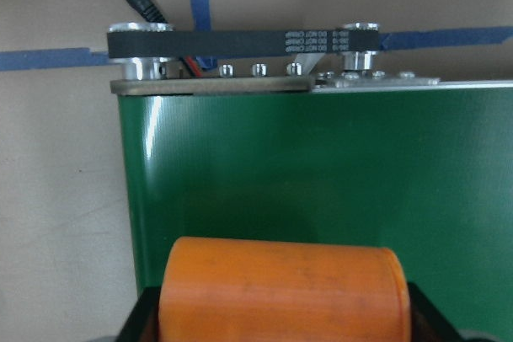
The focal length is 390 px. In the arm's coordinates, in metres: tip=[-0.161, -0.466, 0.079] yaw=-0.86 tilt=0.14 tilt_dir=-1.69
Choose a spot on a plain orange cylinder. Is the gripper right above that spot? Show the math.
Plain orange cylinder: pixel (238, 296)
Going straight down, the gripper lands at: (276, 294)
Error right in the picture: about -0.017 m
Error up in the picture: about 0.016 m
Picture right, in the arm's axes = (cos(yaw), sin(yaw)) = (cos(-0.86), sin(-0.86)) = (0.652, -0.758)
Picture up, in the arm's axes = (-sin(yaw), cos(yaw)) = (0.758, 0.652)
Move = error right * picture right + error up * picture up = -0.017 * (0.652, -0.758) + 0.016 * (0.758, 0.652) = (0.001, 0.023) m
Target = tip + move = (-0.161, -0.466) + (0.001, 0.023) = (-0.160, -0.443) m
Length of the move = sqrt(0.001^2 + 0.023^2) = 0.023 m
Lined up (within 0.02 m)? 0.023 >= 0.02, so no
